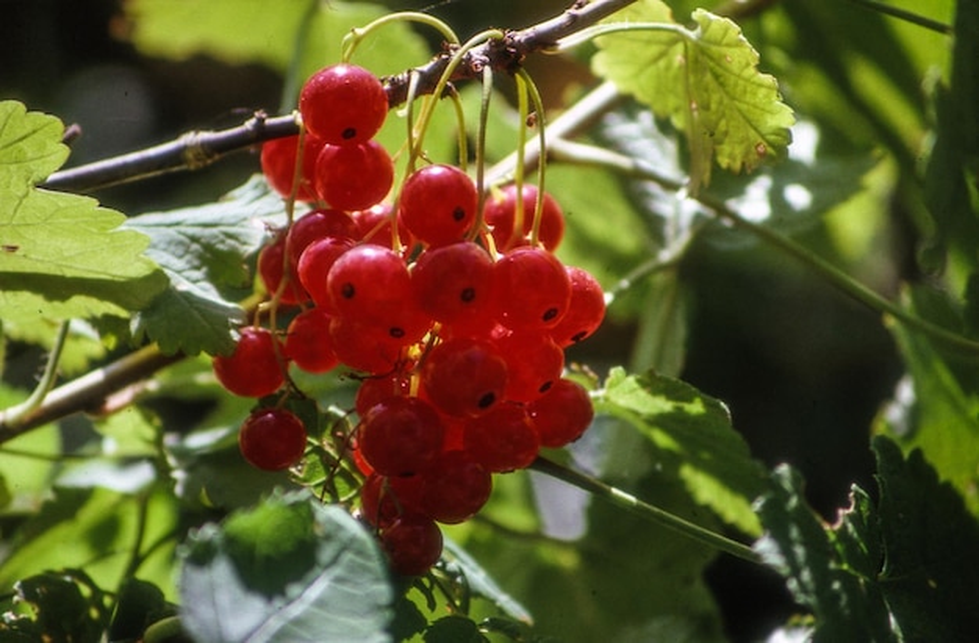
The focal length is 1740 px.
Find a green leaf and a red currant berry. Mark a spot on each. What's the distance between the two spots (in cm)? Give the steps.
Green leaf: at (205, 266), depth ≈ 21.5 cm
Red currant berry: at (376, 290), depth ≈ 17.7 cm
Offset in the image plane ≈ 2.4 cm
Depth offset = 21.5 - 17.7 = 3.8 cm
Straight-line distance = √(offset in the image plane² + depth offset²) = √(2.4² + 3.8²) = 4.5 cm
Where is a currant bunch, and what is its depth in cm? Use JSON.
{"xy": [412, 323], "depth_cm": 18.1}
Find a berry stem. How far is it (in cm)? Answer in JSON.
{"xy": [645, 509], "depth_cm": 19.4}
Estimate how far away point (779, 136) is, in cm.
20.3
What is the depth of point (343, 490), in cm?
20.2
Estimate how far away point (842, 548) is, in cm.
18.6
